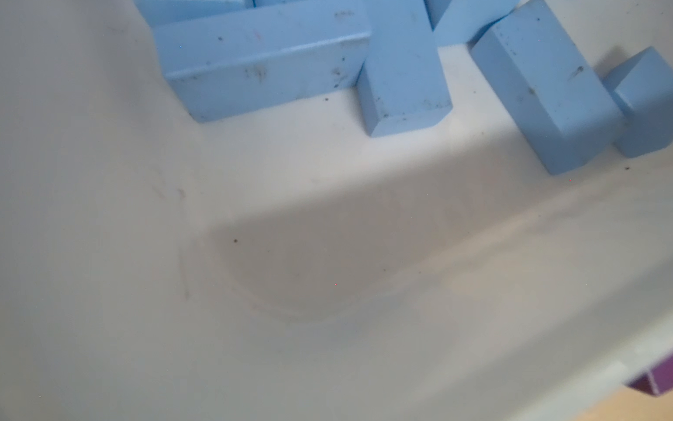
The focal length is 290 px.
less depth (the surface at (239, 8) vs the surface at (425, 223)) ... the surface at (239, 8)
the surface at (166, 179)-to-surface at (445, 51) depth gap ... 2.3 cm
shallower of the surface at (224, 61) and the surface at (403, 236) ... the surface at (224, 61)
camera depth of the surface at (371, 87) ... 10.0 cm
